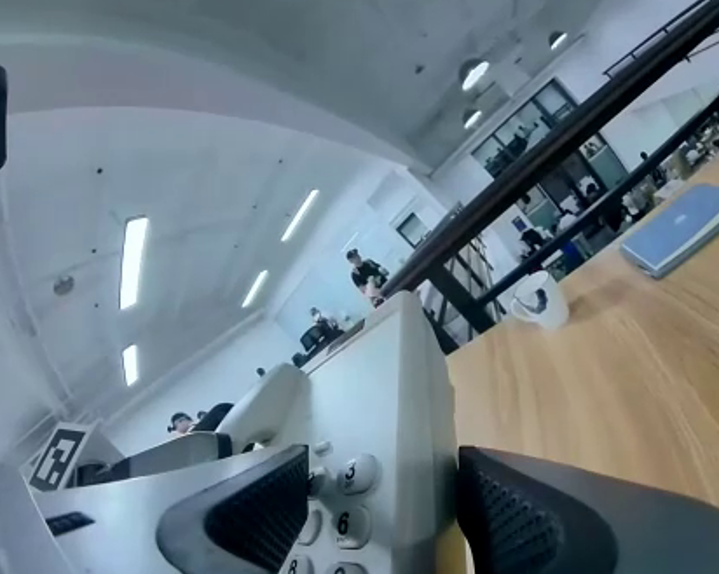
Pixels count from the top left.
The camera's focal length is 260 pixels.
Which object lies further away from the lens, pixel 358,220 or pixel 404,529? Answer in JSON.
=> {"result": "pixel 358,220"}
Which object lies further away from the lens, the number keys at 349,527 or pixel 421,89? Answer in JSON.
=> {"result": "pixel 421,89"}
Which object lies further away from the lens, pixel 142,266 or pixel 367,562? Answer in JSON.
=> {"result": "pixel 142,266"}
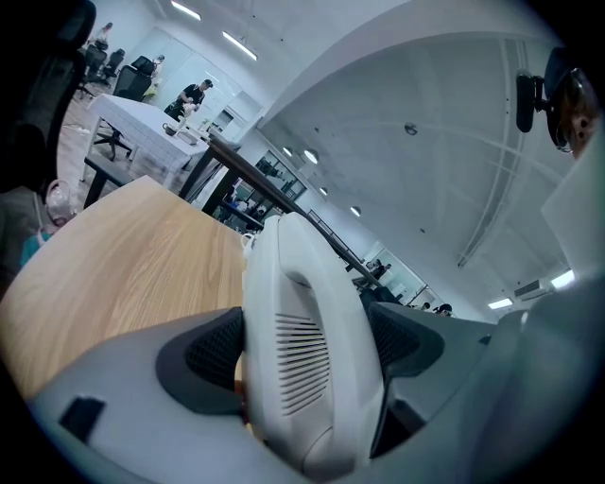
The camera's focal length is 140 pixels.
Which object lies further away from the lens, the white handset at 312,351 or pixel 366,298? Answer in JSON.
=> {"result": "pixel 366,298"}
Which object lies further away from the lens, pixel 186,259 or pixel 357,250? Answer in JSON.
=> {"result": "pixel 357,250"}
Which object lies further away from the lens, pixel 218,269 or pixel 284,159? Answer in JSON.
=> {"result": "pixel 284,159"}
